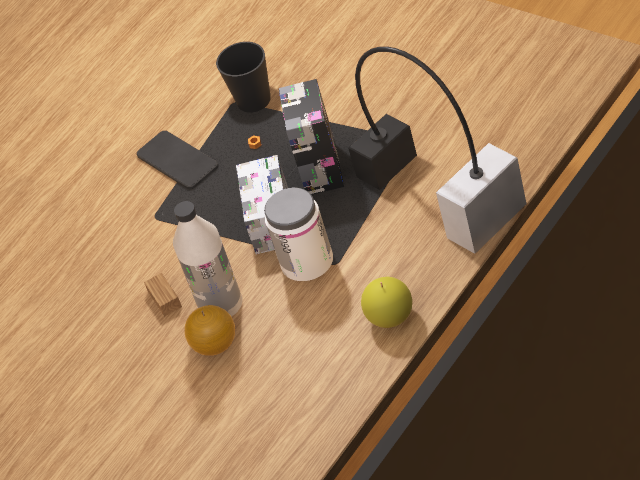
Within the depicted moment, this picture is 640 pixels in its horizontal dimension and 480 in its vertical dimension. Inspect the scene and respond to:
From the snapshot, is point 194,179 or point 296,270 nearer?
point 296,270

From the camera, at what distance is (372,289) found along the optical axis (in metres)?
2.877

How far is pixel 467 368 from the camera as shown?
259.5 centimetres

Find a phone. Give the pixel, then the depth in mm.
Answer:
(177,159), 3230 mm

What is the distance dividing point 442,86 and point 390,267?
324mm

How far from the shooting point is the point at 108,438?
2884mm

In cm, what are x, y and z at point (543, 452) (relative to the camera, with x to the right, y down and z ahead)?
(32.7, 31.0, 289.1)

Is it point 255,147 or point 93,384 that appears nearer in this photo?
point 93,384

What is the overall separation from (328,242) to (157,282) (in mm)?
273

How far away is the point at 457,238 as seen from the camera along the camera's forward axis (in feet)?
9.762

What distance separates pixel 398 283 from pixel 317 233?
0.502 feet

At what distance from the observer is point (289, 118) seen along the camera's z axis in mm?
3032

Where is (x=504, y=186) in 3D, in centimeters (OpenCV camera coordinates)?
(27.5, -8.0, 294.6)

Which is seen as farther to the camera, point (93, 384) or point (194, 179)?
point (194, 179)

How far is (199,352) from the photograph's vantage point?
2922 mm

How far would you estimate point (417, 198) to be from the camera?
3072 mm

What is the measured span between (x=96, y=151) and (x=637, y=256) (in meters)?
0.930

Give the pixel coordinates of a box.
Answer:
[311,137]

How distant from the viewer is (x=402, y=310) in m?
2.870
